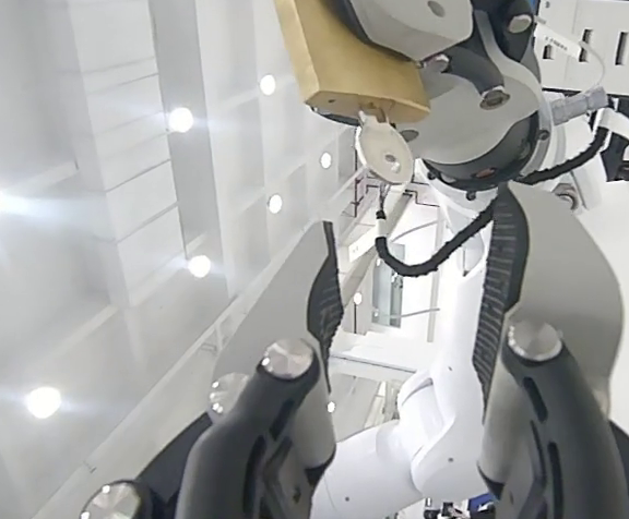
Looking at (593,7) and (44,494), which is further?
(44,494)

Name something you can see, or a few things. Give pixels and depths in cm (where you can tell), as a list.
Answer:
- brass lock (343, 57): 13.2 cm
- key (387, 147)

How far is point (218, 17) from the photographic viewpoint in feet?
14.99

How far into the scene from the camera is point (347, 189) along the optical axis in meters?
6.86

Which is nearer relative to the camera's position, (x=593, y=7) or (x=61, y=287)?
(x=593, y=7)

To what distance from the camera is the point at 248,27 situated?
4902 millimetres

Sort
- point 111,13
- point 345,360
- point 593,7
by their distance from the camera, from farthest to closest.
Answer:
point 345,360 > point 111,13 > point 593,7

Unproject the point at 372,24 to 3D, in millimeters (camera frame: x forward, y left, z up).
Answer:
(132, -16, 62)

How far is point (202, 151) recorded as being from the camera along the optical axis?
180.53 inches

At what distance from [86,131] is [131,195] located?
0.59 meters

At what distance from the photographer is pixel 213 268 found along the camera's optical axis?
16.705 feet

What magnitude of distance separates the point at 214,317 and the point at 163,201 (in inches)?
53.07

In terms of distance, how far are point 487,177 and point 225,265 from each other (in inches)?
196.19

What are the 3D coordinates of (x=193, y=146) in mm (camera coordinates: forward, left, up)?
(4577, 1006, 995)

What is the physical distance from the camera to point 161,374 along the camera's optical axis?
468.1cm

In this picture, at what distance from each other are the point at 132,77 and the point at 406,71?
419.7 centimetres

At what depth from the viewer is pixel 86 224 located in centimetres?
394.0

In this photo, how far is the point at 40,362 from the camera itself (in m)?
3.69
